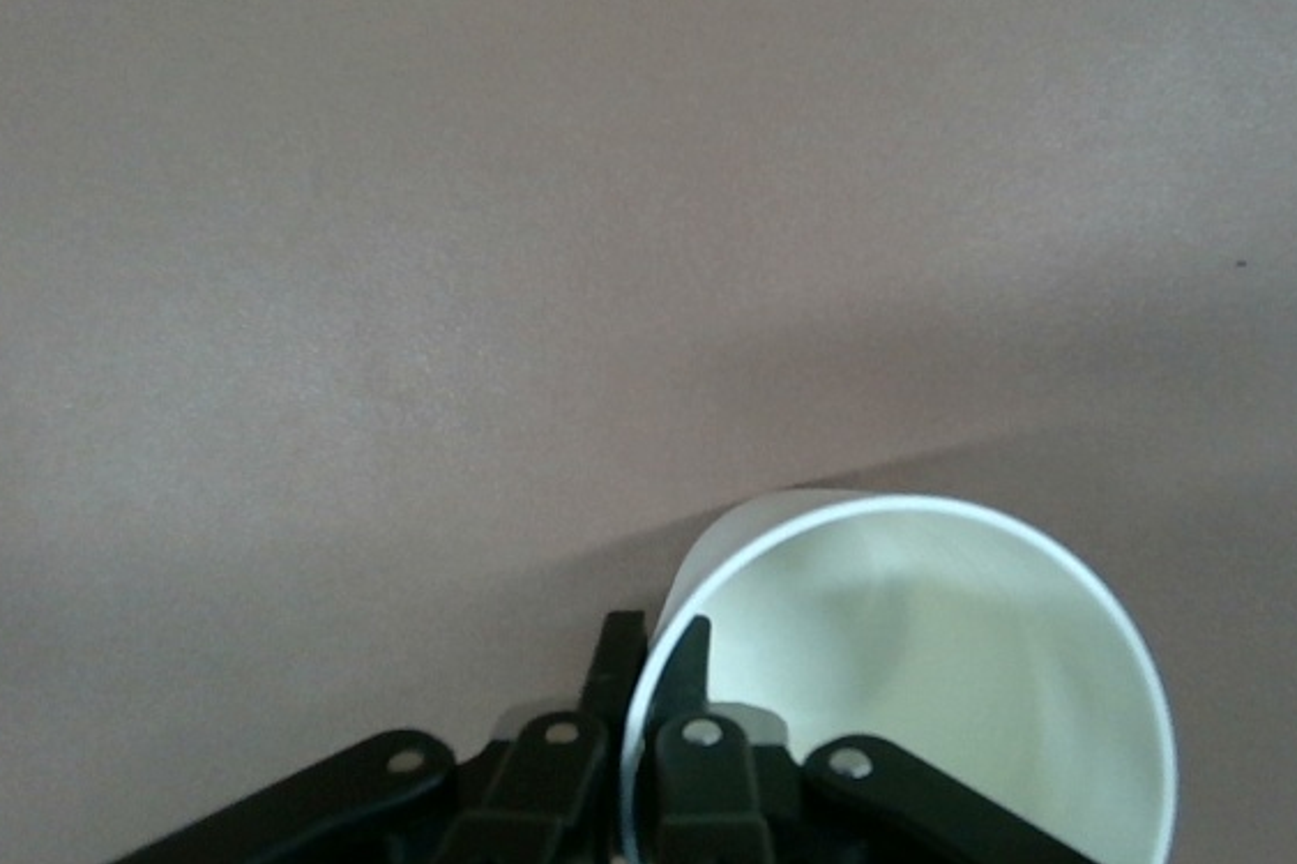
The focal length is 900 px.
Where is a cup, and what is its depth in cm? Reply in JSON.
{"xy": [924, 623], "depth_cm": 18.8}
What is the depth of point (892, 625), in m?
0.193
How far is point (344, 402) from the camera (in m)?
0.202
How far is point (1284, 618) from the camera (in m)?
0.200
